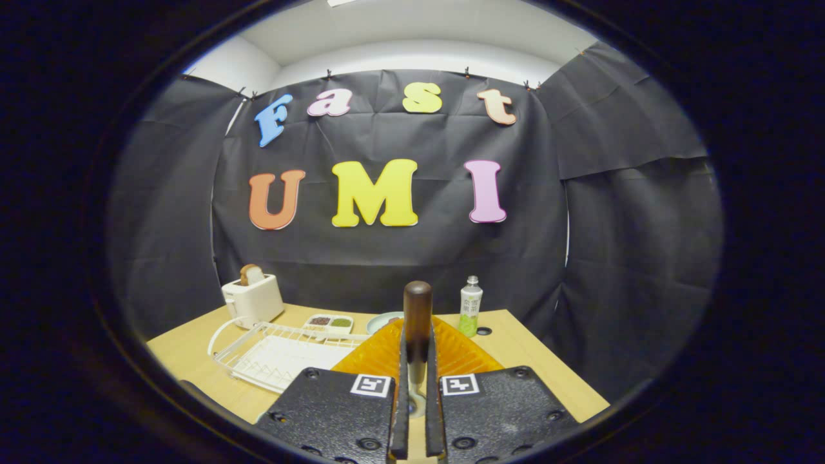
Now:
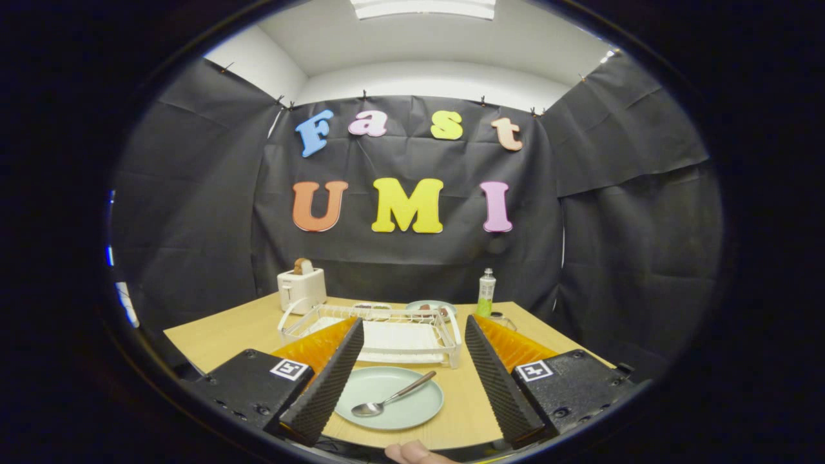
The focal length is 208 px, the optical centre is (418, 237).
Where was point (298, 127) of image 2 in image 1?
[257, 116]
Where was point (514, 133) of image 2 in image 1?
[505, 105]
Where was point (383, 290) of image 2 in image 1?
[350, 297]
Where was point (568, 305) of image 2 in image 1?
[571, 309]
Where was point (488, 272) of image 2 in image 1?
[472, 281]
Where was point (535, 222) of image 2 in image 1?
[534, 210]
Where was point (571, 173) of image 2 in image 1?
[576, 151]
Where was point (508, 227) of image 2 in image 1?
[500, 216]
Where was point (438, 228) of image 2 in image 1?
[412, 220]
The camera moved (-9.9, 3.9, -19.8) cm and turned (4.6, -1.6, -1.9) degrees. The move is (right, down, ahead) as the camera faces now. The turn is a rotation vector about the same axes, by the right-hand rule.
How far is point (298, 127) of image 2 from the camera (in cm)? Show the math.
In image 1: (257, 116)
Lens distortion: too large to triangulate
Estimated depth ≈ 96.6 cm
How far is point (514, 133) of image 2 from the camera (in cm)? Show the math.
In image 1: (505, 105)
Lens distortion: too large to triangulate
Estimated depth ≈ 104.4 cm
